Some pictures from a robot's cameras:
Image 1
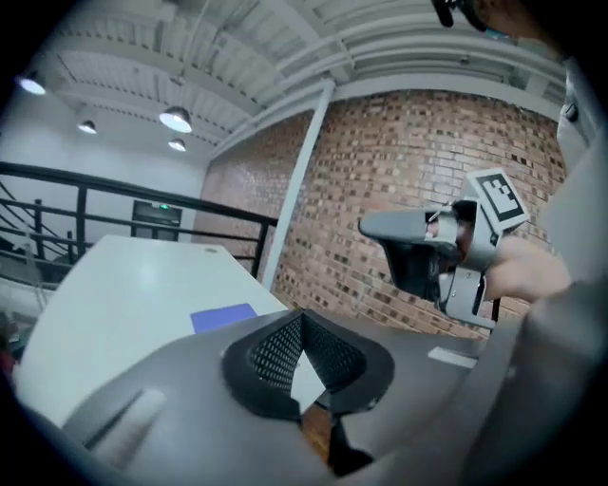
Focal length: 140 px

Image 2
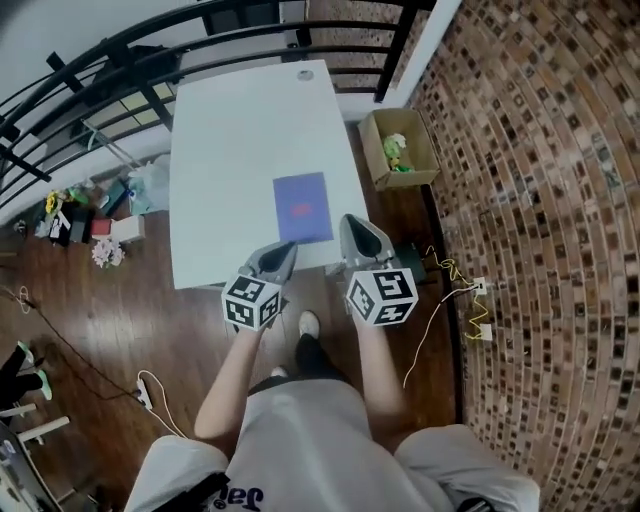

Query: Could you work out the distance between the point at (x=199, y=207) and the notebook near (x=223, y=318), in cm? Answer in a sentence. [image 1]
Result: In the real scene, the point at (x=199, y=207) and the notebook near (x=223, y=318) are separated by 86.9 cm, point to point.
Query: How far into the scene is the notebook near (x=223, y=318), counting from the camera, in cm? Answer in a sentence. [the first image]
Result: The distance between the lens and the notebook near (x=223, y=318) is 29.3 cm.
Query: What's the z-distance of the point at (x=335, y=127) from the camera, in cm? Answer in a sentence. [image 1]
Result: The point at (x=335, y=127) has a depth from the camera of 114.0 cm.
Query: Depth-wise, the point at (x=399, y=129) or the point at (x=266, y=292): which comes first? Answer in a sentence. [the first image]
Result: Between the point at (x=399, y=129) and the point at (x=266, y=292), the lens is nearest to the point at (x=266, y=292).
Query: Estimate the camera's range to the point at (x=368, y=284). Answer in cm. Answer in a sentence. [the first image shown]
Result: Seen from the camera, the point at (x=368, y=284) lies at a depth of 87.2 cm.
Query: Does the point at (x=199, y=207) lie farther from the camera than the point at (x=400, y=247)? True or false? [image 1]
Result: true
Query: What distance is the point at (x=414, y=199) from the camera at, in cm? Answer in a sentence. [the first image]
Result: From the lens, the point at (x=414, y=199) is about 73.3 cm away.
